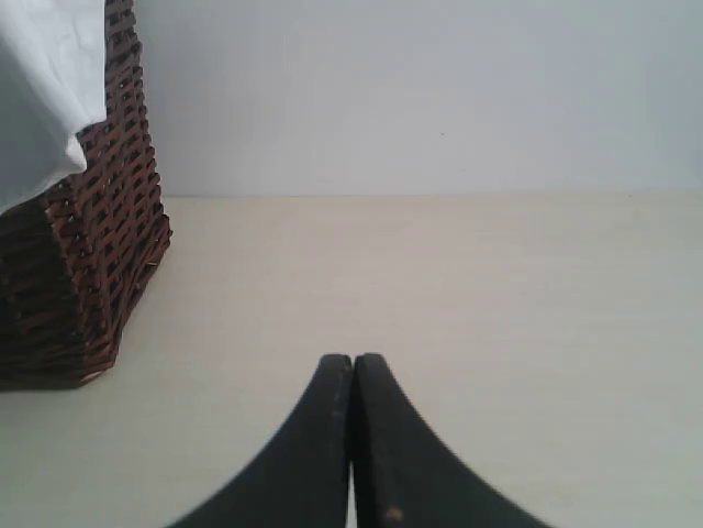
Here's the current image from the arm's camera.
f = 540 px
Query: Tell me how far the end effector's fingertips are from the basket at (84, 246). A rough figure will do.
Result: Roughly 0.30 m.
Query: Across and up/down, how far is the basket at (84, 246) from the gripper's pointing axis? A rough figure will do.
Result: Left by 0.17 m / down by 0.06 m.
